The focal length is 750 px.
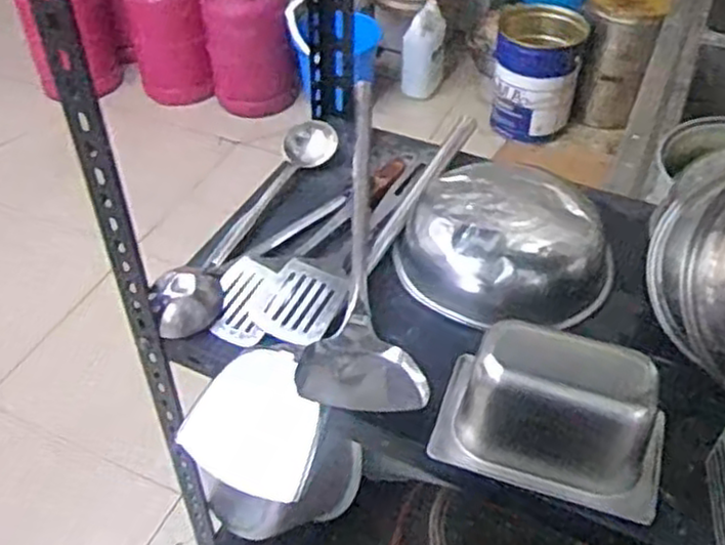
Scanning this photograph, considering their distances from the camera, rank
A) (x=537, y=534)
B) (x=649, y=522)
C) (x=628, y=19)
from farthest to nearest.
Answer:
(x=628, y=19), (x=537, y=534), (x=649, y=522)

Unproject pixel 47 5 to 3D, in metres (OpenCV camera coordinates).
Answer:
(-0.209, -0.177, 0.497)

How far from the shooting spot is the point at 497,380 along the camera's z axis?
22.33 inches

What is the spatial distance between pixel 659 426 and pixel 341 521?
581 millimetres

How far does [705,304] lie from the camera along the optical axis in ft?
2.077

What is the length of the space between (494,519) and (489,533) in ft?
0.060

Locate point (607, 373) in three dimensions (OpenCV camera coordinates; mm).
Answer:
(184, 76, 562)

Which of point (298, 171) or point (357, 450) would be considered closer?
point (298, 171)

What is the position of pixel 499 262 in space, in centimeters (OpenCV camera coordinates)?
(12.7, -0.9, 69.4)

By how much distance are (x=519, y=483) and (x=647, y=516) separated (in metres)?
0.101

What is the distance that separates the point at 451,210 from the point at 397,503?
52.8cm

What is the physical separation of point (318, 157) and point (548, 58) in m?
2.033

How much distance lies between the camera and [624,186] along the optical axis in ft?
4.277

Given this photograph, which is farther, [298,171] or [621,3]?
[621,3]

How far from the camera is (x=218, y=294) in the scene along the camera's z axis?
0.728 meters

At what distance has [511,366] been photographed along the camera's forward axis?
22.49 inches

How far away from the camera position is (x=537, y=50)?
2754 mm

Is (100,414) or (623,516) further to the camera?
(100,414)

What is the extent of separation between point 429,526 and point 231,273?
507mm

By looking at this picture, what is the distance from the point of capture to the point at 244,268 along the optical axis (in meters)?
0.746

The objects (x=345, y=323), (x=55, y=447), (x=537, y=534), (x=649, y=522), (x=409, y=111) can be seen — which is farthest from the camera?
(x=409, y=111)

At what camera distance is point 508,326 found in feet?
1.884

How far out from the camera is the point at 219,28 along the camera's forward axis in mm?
2763
